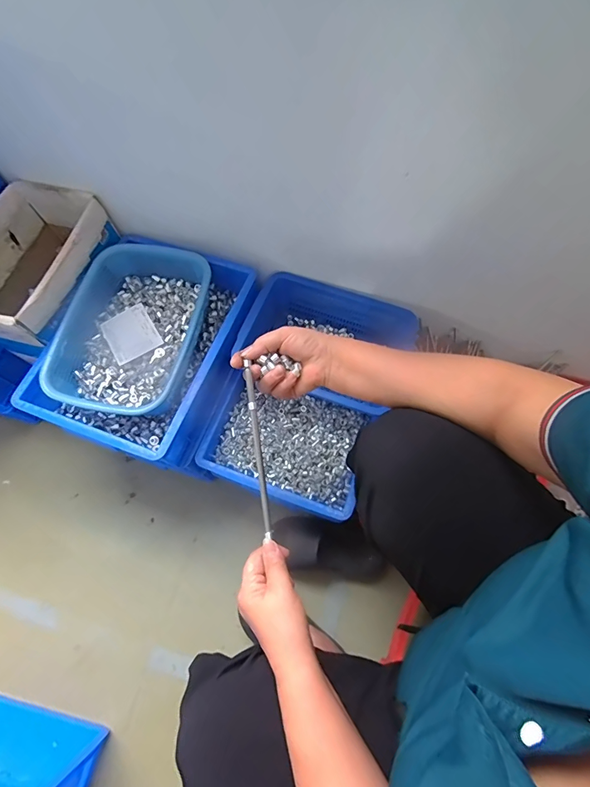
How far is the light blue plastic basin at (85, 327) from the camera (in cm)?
73.8
